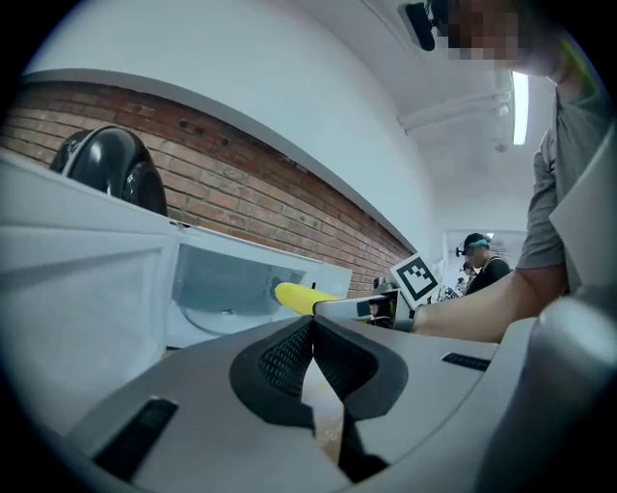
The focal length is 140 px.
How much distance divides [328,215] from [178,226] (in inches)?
27.17

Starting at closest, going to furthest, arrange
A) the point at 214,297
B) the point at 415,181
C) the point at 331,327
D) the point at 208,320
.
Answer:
the point at 331,327
the point at 208,320
the point at 214,297
the point at 415,181

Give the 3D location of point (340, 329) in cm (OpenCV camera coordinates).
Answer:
(2.0, 5.3, 8.3)

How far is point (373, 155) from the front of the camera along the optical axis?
2.705 feet

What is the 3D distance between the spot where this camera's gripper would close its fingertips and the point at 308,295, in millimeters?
118

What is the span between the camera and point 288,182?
63.1cm

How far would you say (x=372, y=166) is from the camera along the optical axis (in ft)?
2.67

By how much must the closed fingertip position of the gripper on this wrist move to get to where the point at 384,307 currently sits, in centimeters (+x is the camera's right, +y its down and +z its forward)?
(9.6, 3.3, 7.2)

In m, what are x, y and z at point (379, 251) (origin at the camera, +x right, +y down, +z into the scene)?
(0.588, 0.052, 1.157)

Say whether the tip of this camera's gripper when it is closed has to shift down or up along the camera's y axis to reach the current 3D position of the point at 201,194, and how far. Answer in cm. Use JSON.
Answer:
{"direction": "up", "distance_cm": 23.5}

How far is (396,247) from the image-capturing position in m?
1.39

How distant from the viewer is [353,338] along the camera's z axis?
7.2 centimetres

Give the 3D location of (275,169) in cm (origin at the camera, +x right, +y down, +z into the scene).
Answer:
(-14.8, -33.1, 58.6)

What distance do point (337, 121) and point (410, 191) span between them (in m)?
1.10

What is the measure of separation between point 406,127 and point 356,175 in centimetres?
143.2

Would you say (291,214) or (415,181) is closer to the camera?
(291,214)

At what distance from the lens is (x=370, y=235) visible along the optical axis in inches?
41.59

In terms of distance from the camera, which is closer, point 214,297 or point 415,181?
point 214,297

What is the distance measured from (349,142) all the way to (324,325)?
2.863 feet

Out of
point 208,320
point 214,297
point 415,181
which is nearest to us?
point 208,320

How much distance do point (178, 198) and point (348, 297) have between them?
1.03 meters

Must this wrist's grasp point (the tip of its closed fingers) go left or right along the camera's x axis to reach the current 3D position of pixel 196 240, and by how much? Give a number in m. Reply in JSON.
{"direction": "left", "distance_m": 0.195}

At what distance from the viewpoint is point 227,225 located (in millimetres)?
494

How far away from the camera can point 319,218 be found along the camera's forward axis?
75.0 cm

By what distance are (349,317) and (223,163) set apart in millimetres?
620

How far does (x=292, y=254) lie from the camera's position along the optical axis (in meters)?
0.32

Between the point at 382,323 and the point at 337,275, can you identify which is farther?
the point at 337,275
